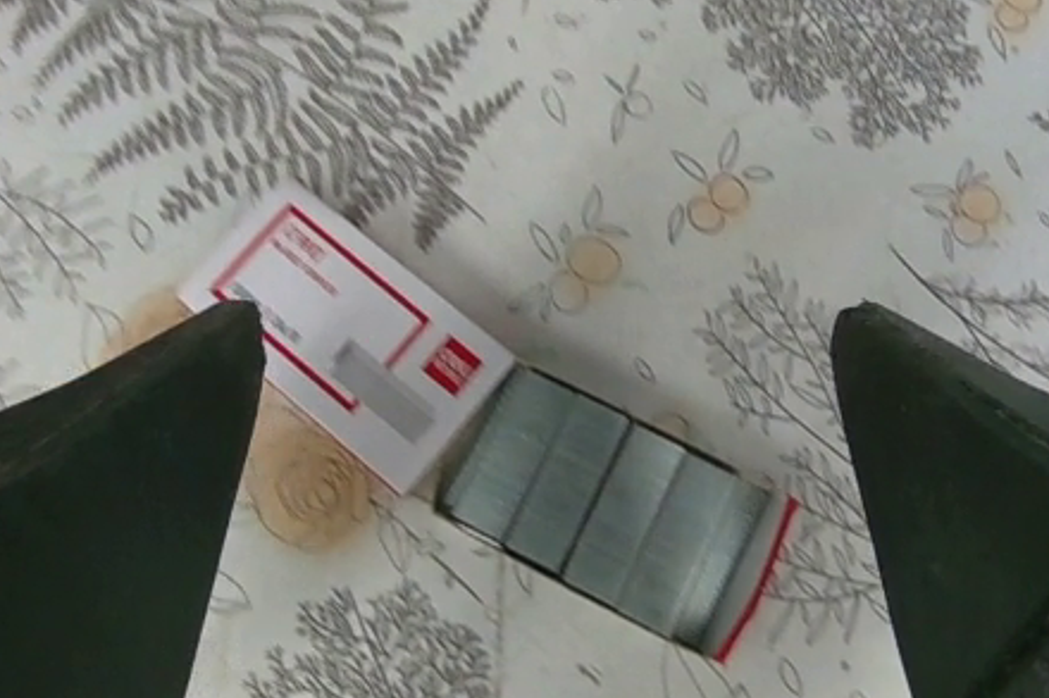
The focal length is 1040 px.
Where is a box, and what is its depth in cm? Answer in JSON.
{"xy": [382, 363], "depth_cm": 22.6}
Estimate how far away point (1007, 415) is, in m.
0.098
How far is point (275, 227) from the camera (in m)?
0.234
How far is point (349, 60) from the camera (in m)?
0.262
